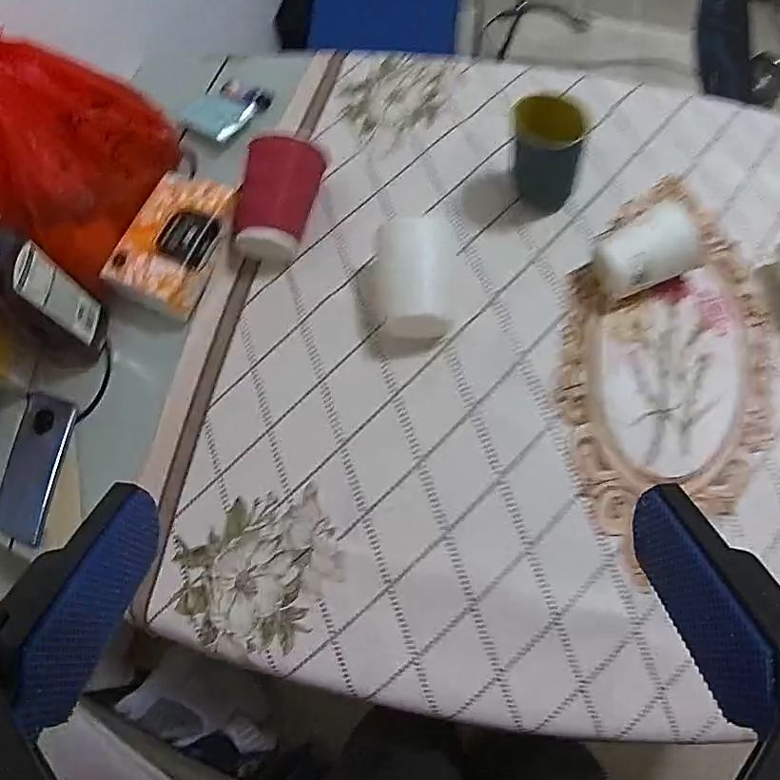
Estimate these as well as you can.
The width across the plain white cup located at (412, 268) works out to 6.7 cm.
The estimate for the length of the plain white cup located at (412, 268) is 10.6 cm.
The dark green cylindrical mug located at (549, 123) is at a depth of 51.8 cm.
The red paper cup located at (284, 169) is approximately 7.4 cm in width.
